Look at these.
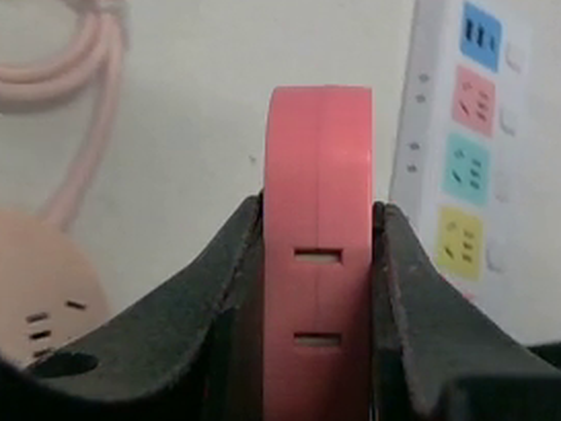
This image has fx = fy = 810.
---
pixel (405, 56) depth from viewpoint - 47 cm
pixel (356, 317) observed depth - 9 cm
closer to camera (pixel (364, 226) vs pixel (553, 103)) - Pixel (364, 226)
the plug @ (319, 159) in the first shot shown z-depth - 12 cm
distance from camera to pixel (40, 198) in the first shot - 33 cm
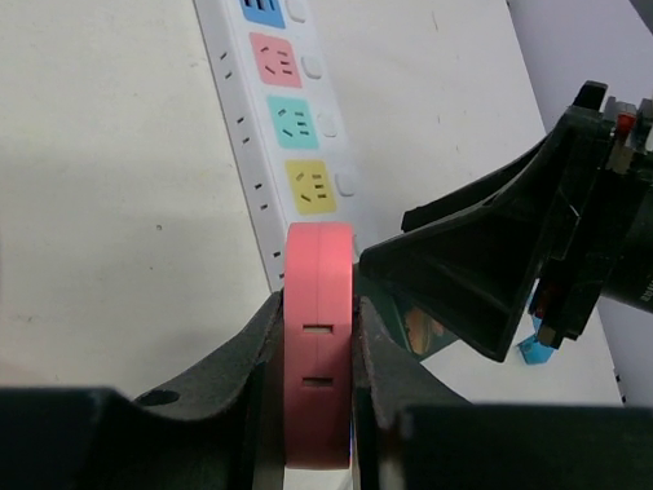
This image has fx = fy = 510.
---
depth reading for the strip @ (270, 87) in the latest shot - 31 cm
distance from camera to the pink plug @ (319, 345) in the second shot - 10 cm
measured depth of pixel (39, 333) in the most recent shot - 22 cm
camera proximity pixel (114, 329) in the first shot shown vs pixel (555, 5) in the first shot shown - Pixel (114, 329) in the first shot shown
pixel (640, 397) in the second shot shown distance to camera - 70 cm
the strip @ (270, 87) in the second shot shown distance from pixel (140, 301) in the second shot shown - 15 cm
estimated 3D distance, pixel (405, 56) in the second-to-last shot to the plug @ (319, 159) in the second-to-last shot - 36 cm
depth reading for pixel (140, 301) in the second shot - 25 cm
